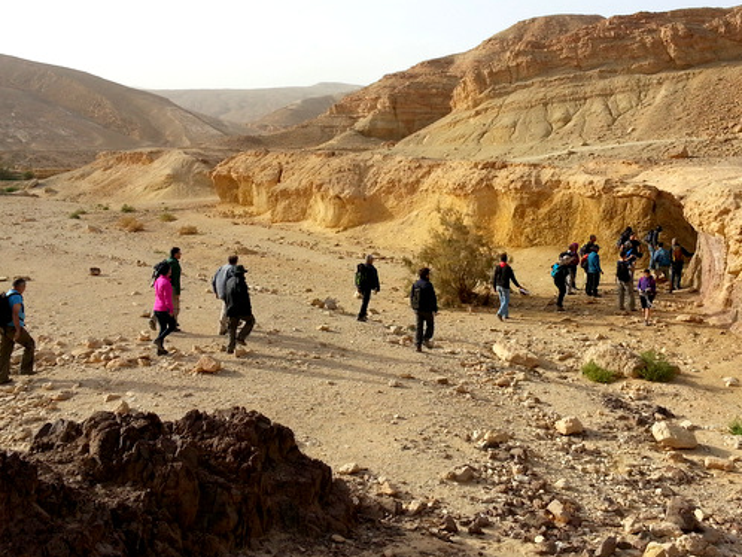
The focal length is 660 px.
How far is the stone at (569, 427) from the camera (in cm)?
716.0
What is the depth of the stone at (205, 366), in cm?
819.5
